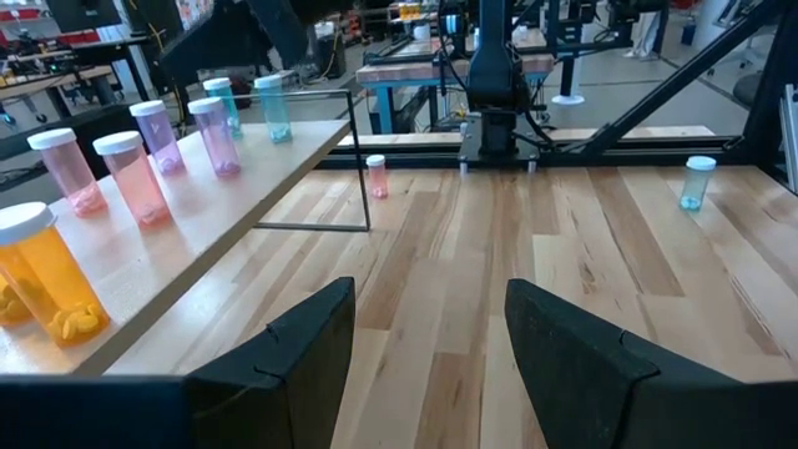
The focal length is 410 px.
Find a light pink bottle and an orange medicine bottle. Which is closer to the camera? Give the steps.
Light pink bottle: pixel (54, 142), depth: about 28.1 cm
Orange medicine bottle: pixel (40, 268), depth: about 17.1 cm
Depths: 17.1 < 28.1
Answer: orange medicine bottle
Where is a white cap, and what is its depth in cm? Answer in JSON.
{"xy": [26, 218], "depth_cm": 16.4}
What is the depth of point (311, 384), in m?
0.066
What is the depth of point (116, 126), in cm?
280.4
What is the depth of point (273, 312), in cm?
41.6
